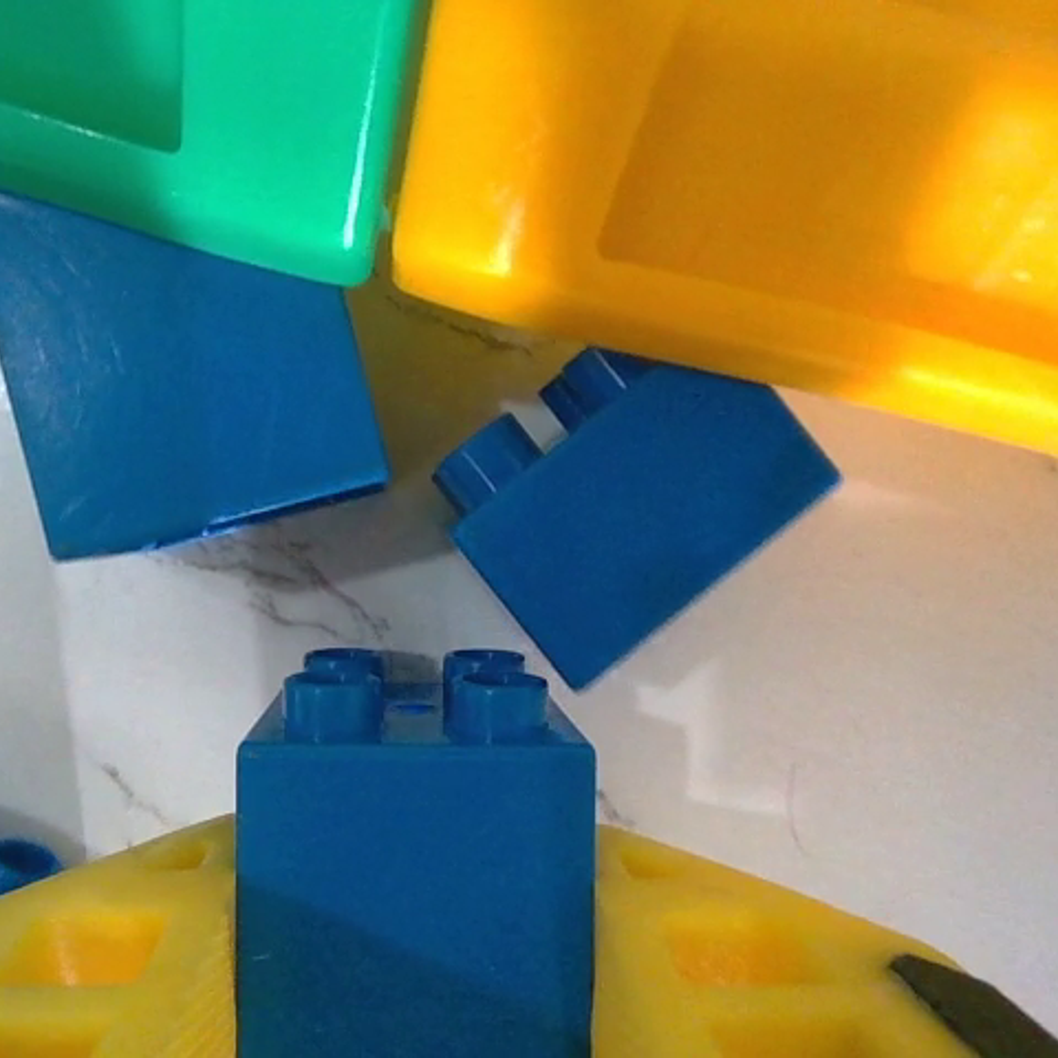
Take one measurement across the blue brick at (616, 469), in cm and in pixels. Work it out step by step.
Actual span ≈ 2.4 cm
Opposite edges: (550, 386), (708, 584)
Span in the image = sqrt((708 - 550)^2 + (584 - 386)^2) = 253 px
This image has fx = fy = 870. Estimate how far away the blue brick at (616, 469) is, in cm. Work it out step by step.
Depth = focal length * actual span / span in the image = 870 * 2.4 / 253 = 8.3 cm
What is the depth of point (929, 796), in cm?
11.0
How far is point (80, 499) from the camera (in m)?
0.08
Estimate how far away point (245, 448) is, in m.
0.08
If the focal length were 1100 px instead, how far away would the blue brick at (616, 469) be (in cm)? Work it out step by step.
Depth = focal length * actual span / span in the image = 1100 * 2.4 / 253 = 10.4 cm
